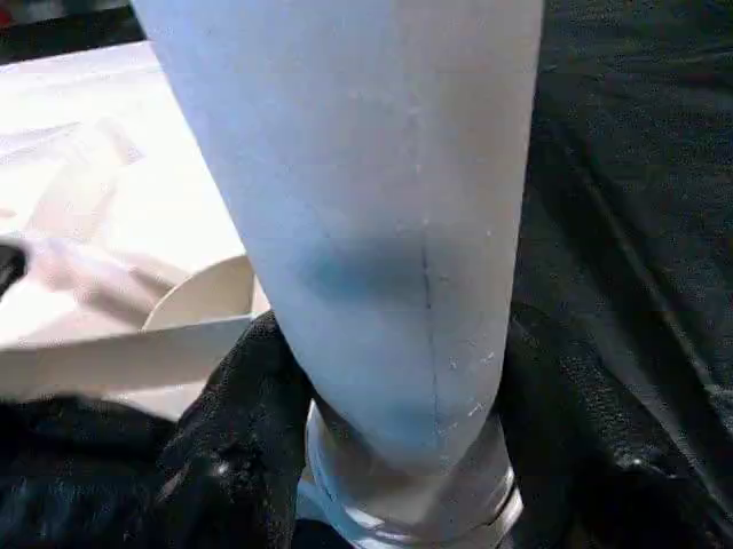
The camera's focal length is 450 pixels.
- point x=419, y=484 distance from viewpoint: 3.9in.
